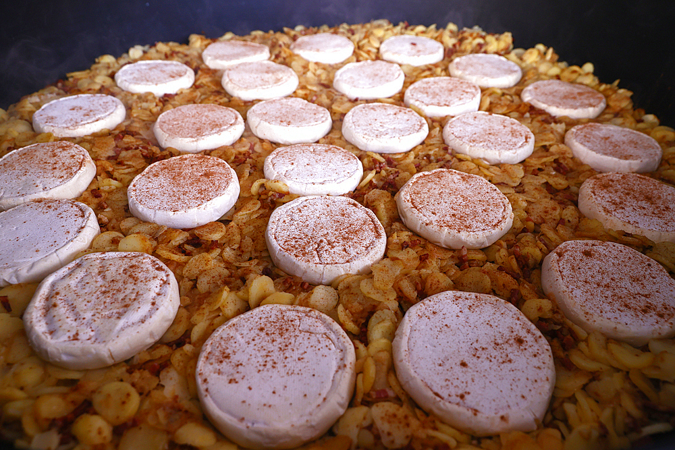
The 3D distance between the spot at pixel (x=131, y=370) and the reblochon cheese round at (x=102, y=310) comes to 6 cm.
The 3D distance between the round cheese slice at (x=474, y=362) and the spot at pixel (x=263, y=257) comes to 22 cm.
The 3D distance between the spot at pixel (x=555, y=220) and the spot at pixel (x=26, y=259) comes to 51 cm.
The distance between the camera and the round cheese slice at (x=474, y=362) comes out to 42 cm.
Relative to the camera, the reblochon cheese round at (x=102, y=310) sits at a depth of 43 cm.
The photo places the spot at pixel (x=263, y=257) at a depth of 52 cm.
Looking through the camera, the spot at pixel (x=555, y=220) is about 56 cm away.
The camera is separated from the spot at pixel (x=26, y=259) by 47 cm.
